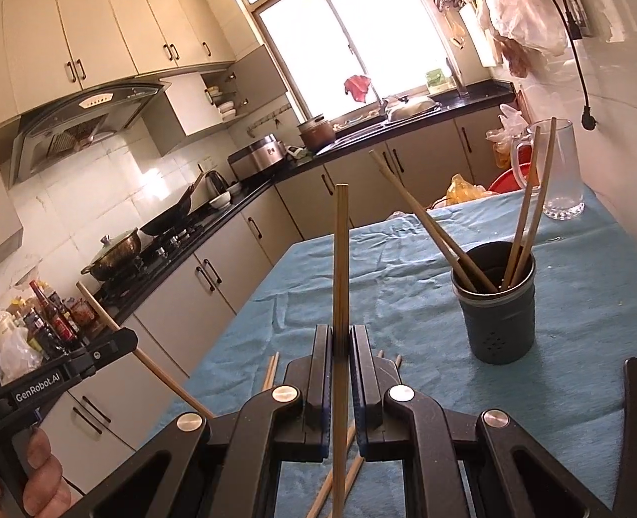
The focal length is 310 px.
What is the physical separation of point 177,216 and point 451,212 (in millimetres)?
1298

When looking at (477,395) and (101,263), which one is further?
(101,263)

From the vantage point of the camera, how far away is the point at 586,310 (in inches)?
9.38

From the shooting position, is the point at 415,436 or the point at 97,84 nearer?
the point at 415,436

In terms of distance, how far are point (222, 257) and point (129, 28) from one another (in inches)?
58.15

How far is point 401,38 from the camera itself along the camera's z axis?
61.95 inches

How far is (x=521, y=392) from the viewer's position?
220 millimetres

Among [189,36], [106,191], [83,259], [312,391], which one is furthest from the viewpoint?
[189,36]

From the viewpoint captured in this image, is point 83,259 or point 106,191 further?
point 106,191

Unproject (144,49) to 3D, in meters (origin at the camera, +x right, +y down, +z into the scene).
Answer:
(-1.017, -1.178, 1.232)

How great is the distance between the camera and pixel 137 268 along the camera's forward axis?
3.951ft

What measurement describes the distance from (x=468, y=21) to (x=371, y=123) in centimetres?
96.6

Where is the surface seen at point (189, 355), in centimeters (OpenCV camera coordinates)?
(-52.5, 39.3, 112.6)

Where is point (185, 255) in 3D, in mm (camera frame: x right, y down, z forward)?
(-561, -13, 1211)

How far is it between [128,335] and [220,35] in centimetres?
247.6

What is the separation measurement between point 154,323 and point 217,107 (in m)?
1.63

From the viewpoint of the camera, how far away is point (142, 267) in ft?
4.14

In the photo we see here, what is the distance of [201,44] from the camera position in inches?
64.15

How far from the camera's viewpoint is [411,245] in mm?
540

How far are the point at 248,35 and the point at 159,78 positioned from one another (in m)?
0.83

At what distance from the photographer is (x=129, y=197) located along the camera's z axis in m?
1.52

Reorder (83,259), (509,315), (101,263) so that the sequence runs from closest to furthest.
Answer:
1. (509,315)
2. (101,263)
3. (83,259)

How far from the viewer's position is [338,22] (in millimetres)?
1649
